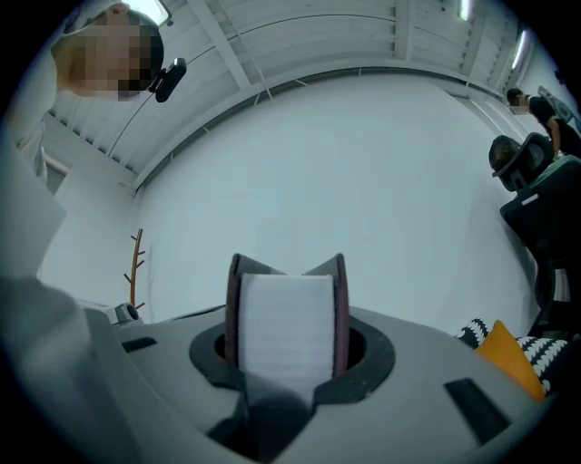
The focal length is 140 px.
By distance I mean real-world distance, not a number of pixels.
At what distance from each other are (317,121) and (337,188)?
1.785 ft

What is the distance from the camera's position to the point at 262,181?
66.7cm

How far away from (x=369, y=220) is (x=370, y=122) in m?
0.656

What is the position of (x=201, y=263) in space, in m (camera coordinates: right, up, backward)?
(-0.443, -0.161, -0.606)

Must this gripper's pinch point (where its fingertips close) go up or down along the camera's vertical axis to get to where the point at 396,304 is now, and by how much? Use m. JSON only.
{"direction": "down", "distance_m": 0.196}

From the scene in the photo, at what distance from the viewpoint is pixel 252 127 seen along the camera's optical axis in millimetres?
880

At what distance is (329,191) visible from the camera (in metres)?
0.558

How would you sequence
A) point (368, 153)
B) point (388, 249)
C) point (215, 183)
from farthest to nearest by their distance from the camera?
point (215, 183), point (368, 153), point (388, 249)

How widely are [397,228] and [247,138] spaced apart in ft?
3.437

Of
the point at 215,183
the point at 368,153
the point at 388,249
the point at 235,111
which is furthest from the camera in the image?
the point at 235,111

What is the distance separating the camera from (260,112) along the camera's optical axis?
0.941 meters

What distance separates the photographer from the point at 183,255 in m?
0.658

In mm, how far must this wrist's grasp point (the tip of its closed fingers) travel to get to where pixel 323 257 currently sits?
399

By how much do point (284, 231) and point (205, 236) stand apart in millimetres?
435

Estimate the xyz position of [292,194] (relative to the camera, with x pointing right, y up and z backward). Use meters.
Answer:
(0.008, 0.164, -0.598)

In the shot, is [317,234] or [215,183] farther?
[215,183]

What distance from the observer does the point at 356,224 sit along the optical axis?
19.23 inches

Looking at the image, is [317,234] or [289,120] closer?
[317,234]

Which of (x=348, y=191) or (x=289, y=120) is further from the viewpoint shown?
(x=289, y=120)

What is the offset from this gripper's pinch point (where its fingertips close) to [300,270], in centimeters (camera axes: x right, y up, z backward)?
(4.0, -9.1, -38.1)

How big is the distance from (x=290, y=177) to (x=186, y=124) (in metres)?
1.335

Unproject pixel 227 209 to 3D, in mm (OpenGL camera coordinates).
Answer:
(-327, 110, -666)

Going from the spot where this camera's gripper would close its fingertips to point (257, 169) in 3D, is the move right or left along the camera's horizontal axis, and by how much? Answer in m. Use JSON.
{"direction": "left", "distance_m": 0.177}

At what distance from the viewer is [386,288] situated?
1.287 ft

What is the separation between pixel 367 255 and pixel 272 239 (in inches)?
14.31

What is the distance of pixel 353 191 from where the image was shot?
0.530 m

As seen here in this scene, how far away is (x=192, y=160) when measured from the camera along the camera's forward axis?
97.1cm
